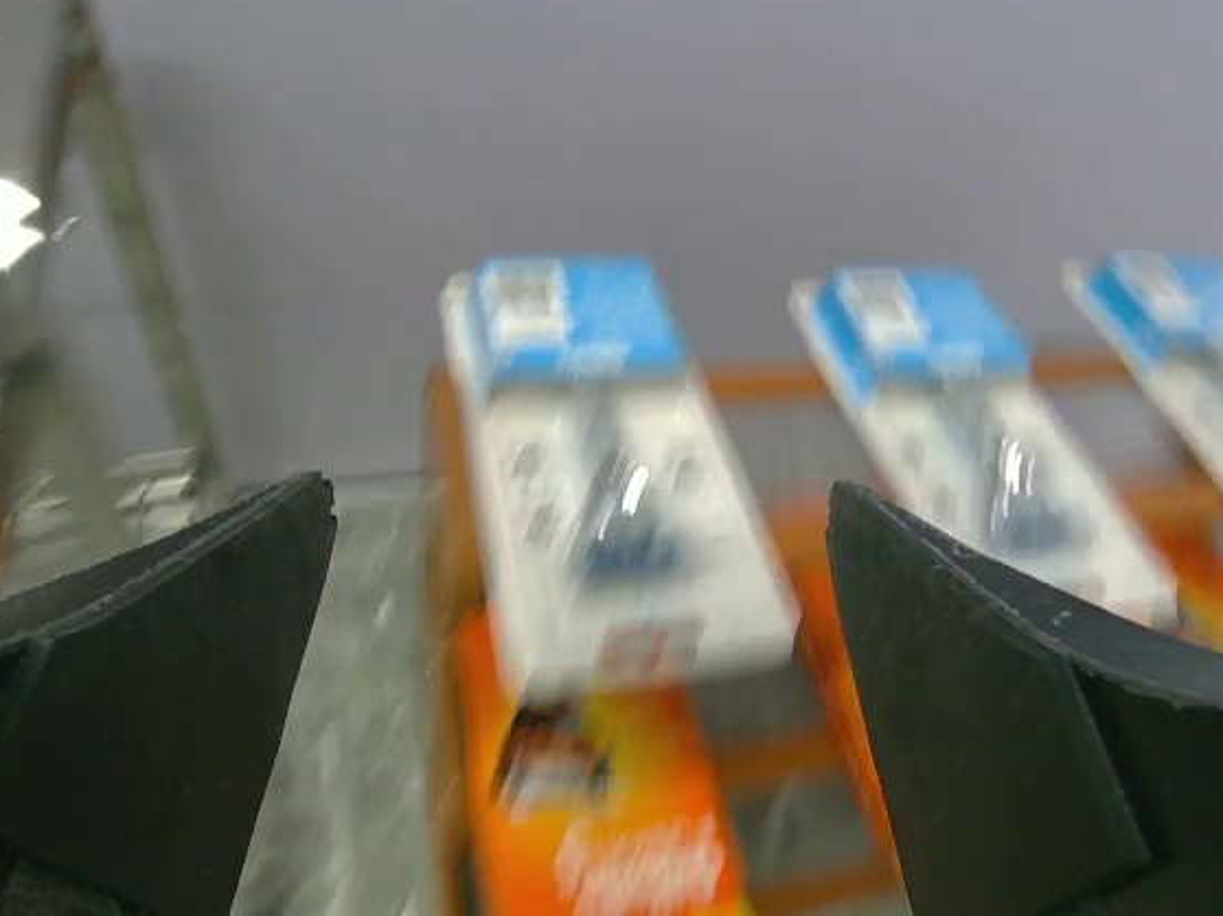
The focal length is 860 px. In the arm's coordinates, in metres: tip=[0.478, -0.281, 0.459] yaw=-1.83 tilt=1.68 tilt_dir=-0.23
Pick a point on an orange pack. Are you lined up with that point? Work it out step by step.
Orange pack: at (599, 818)
Spot straight below the gripper: (487, 816)
Offset right in the picture ≈ 0.053 m
Offset up in the picture ≈ 0.039 m
Picture right, in the arm's axes = (cos(yaw), sin(yaw)) = (cos(-1.83), sin(-1.83)) = (-0.256, -0.967)
Picture up, in the arm's axes = (-sin(yaw), cos(yaw)) = (0.967, -0.256)
Move = offset right · picture right + offset up · picture up = 0.053 · (-0.256, -0.967) + 0.039 · (0.967, -0.256) = (0.024, -0.061) m
Goal = tip + move = (0.478, -0.281) + (0.024, -0.061) = (0.502, -0.342) m
Length of the move = √(0.024² + (-0.061)²) = 0.066 m
Lined up (within 0.02 m)? 0.066 ≥ 0.02, so no
